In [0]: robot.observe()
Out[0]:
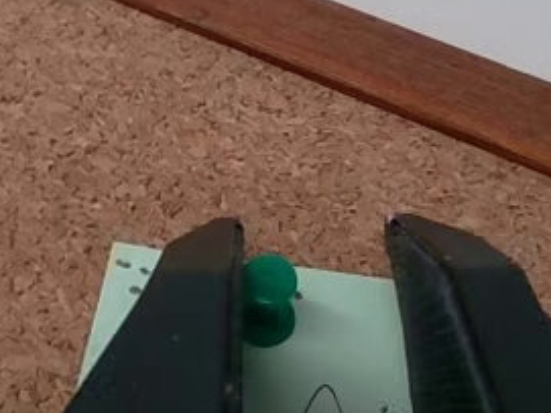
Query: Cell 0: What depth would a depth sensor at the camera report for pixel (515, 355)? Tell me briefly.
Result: The camera is 6.8cm from pixel (515, 355).
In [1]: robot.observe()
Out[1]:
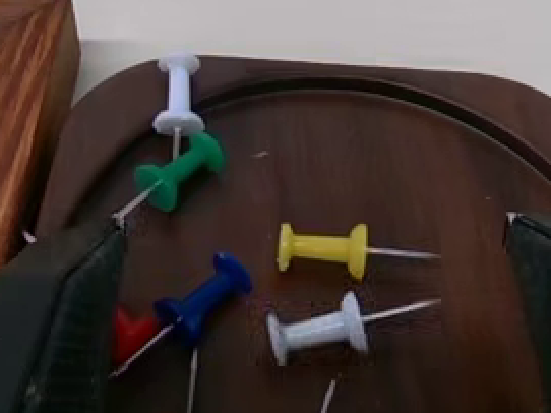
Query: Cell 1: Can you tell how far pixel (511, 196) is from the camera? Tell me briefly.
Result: Roughly 13.8cm from the viewpoint.
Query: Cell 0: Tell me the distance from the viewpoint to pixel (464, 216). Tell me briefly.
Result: 11.9cm or so.
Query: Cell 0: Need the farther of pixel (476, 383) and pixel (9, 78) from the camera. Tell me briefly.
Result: Pixel (9, 78), by depth.
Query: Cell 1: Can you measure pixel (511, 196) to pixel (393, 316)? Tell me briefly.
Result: 3.1cm
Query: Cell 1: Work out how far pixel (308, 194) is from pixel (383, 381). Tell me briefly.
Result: Close to 3.4cm.
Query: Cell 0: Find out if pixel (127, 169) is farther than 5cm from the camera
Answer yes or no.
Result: Yes
